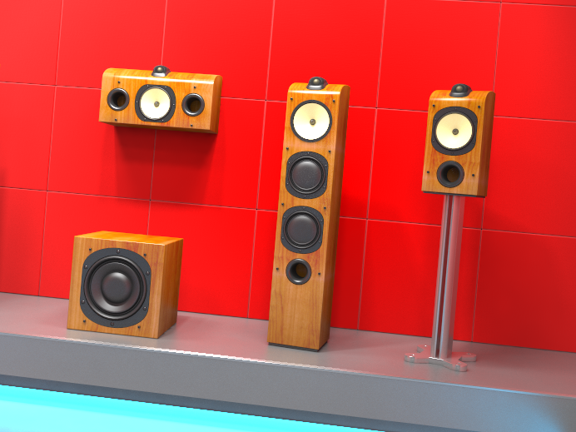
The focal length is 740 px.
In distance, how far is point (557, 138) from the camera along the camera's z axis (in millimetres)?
3280

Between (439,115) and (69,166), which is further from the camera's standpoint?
(69,166)

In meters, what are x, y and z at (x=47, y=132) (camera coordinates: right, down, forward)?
(-1.14, -0.39, 3.41)

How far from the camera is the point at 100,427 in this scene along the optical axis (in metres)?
2.50

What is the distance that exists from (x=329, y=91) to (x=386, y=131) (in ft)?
1.96

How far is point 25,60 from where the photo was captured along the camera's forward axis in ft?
11.2

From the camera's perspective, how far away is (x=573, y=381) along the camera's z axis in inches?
109

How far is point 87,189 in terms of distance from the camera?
3.41 metres

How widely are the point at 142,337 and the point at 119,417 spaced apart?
31 cm

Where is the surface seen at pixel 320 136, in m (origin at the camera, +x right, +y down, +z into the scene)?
(0.12, -0.30, 2.81)

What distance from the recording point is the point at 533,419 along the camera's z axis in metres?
2.55

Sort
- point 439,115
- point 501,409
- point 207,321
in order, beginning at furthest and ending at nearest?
point 207,321 > point 439,115 > point 501,409

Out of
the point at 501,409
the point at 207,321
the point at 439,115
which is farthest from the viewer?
the point at 207,321

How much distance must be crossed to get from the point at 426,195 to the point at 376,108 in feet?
1.46

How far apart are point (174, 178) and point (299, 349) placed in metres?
1.04

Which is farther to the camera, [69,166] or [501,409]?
[69,166]

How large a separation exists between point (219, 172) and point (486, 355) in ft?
4.55

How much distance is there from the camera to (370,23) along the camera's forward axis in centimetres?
331

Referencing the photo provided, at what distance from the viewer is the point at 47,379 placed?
2.64m

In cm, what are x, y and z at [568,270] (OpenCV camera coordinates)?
(122, 23, 330)

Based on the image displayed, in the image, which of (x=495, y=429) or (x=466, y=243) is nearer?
(x=495, y=429)

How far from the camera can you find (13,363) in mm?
2648

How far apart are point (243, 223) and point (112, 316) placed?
32.3 inches
